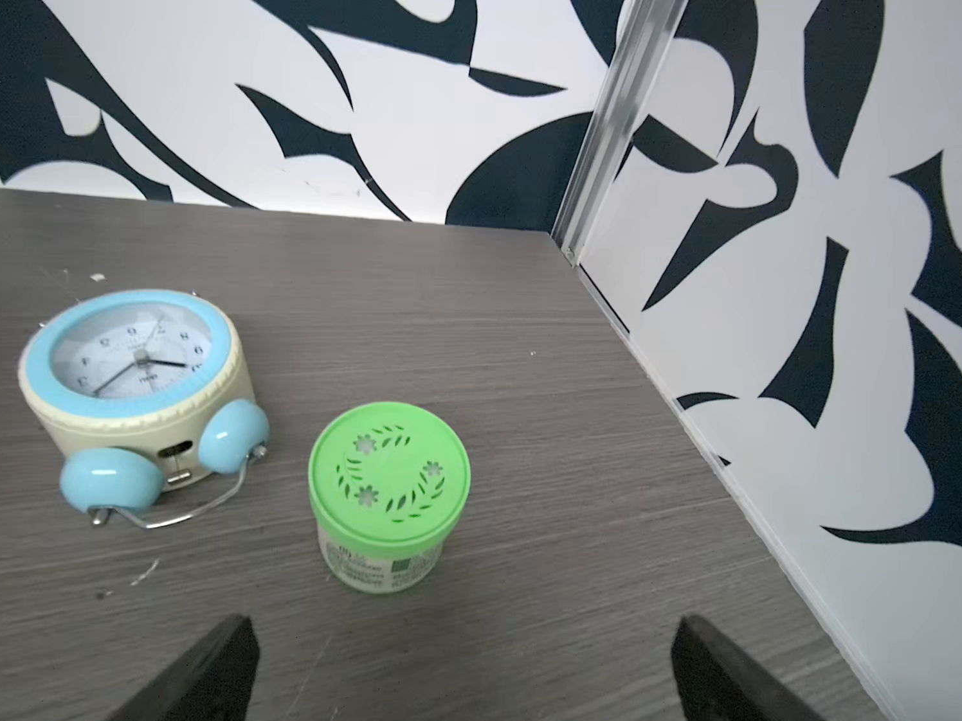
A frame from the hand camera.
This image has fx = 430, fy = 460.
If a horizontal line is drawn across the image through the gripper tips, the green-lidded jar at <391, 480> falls above it.
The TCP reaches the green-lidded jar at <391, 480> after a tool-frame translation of 3.7 cm to the left, 2.2 cm down and 7.9 cm forward.
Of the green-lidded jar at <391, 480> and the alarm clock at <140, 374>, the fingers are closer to the green-lidded jar.
